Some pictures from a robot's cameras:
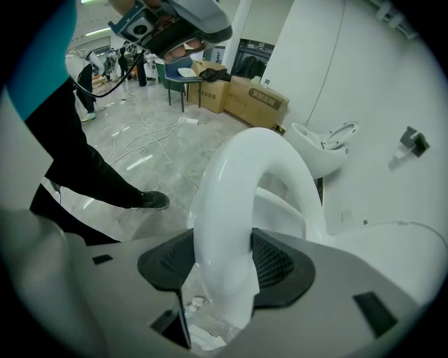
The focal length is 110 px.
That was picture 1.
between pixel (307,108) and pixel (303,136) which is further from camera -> pixel (307,108)
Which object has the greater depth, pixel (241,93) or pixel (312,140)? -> pixel (241,93)
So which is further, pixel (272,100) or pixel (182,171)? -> pixel (272,100)
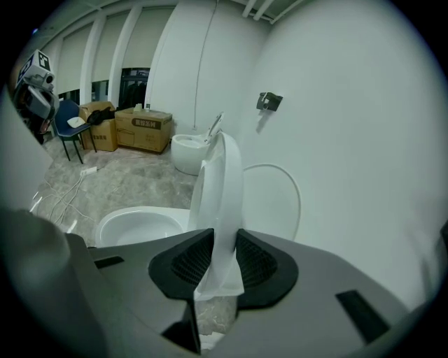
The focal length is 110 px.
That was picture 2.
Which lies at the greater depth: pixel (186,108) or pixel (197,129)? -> pixel (197,129)
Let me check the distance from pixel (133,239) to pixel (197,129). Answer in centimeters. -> 183
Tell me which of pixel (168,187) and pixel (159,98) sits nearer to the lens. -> pixel (168,187)
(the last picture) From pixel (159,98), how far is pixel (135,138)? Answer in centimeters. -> 78
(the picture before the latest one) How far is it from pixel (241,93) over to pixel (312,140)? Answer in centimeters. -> 106
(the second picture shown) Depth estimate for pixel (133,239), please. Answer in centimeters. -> 41
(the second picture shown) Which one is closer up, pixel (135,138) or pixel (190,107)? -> pixel (135,138)
